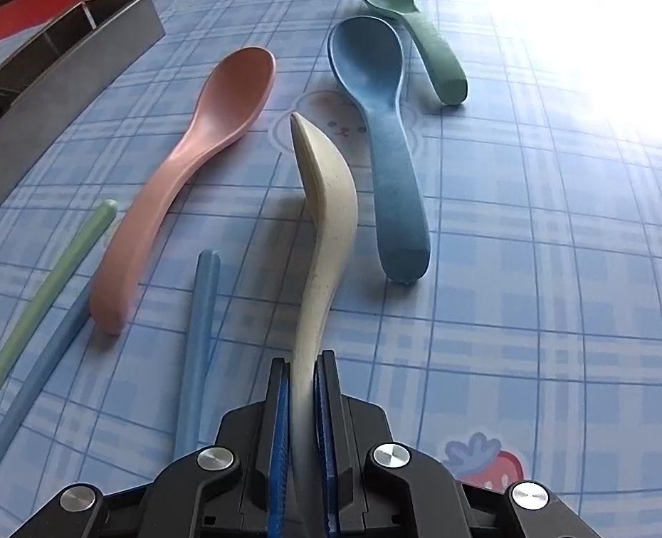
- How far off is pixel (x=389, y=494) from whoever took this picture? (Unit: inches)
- 2.8 inches
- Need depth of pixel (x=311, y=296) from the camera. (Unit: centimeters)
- 12.0 centimeters
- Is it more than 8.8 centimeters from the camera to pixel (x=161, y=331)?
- yes
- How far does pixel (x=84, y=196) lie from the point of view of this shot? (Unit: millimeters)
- 188 millimeters
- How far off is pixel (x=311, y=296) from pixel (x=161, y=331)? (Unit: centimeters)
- 6.0 centimeters
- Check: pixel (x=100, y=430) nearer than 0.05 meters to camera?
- no
